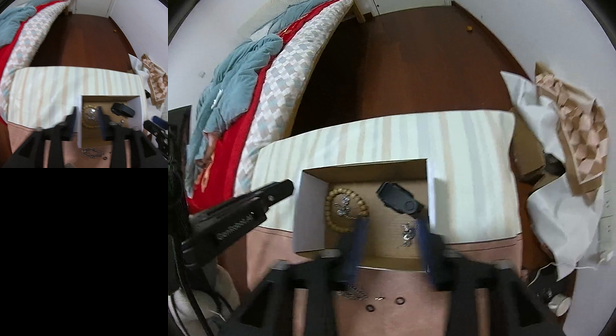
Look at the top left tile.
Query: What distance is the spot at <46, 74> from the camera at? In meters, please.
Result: 0.256 meters.
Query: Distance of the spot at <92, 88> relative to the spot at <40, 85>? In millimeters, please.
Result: 176 millimeters.
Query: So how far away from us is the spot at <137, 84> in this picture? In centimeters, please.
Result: 29.1 centimeters.
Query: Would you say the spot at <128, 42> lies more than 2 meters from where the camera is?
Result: Nope.
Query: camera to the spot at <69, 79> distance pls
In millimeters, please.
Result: 257 millimeters.
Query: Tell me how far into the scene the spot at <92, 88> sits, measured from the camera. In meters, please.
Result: 0.258 meters.
